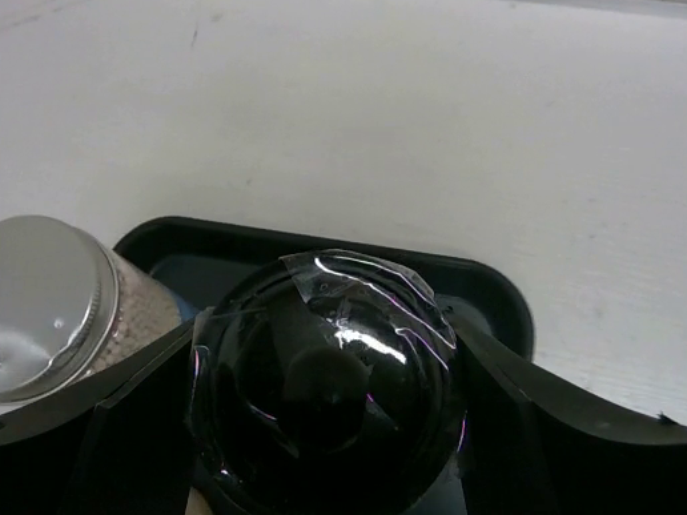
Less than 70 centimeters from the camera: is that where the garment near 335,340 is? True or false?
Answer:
I can't tell, because I don't see any garment.
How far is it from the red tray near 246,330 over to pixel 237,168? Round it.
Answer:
This image doesn't seem to have a red tray in it.
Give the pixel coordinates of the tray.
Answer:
491,292
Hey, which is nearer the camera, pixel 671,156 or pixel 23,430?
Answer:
Pixel 23,430.
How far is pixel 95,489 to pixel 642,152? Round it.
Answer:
I get 33 centimeters.
